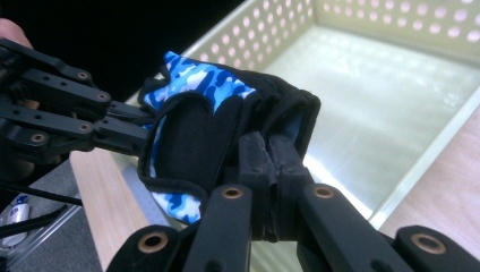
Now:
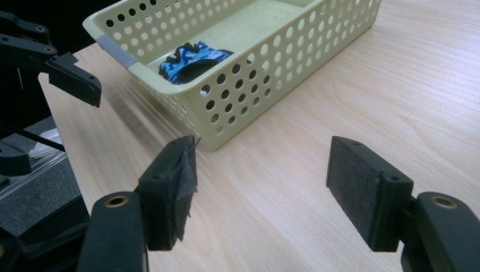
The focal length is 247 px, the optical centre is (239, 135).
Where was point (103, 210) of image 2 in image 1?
on the gripper
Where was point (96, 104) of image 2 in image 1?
moved
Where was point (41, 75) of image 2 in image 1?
[72, 156]
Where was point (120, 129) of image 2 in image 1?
hidden
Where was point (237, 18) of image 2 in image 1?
[285, 64]
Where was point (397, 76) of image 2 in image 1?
out of view
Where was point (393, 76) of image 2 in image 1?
out of view
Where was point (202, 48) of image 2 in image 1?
hidden
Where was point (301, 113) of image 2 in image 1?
hidden
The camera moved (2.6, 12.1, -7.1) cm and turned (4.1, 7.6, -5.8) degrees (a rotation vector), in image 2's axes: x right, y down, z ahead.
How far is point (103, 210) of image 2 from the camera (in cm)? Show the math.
Match in image 1: it moves with the camera, so can't triangulate
Estimated depth ≈ 6.2 cm
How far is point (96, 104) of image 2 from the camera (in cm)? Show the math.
Match in image 1: it moved, so can't triangulate
Estimated depth ≈ 18.9 cm
